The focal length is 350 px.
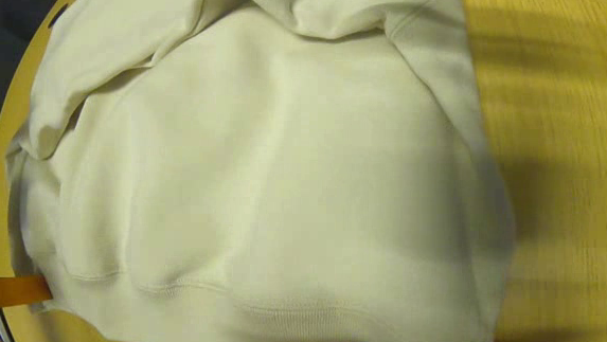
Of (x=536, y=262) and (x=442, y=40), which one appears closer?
(x=536, y=262)

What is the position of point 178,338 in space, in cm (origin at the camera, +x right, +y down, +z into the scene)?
(-7.8, 9.8, 16.0)

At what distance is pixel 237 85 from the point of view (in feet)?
0.55

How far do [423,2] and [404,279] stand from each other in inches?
5.81

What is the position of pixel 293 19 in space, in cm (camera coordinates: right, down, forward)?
(-1.1, -8.7, 16.0)

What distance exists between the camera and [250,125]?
163 mm

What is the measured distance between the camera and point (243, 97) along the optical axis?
0.17 m

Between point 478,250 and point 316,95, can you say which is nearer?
point 478,250

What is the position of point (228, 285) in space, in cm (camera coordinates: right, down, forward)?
(-3.9, 5.9, 15.1)

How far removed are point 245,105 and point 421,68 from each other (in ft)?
0.28

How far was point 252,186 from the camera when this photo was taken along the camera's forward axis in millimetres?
156

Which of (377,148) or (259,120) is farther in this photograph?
(259,120)

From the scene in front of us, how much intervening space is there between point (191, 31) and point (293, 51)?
0.07m

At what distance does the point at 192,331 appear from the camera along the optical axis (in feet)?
0.51

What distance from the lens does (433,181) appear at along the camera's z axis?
126 millimetres

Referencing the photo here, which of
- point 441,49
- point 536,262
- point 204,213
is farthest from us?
point 204,213

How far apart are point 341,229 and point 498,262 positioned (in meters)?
0.07

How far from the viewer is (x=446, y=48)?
0.441ft

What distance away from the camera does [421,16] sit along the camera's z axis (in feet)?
0.46

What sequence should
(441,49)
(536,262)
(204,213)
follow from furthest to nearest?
(204,213) > (441,49) > (536,262)

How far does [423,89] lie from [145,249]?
16.6 cm

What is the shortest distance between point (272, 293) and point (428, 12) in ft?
0.54

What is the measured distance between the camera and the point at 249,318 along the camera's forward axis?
144mm
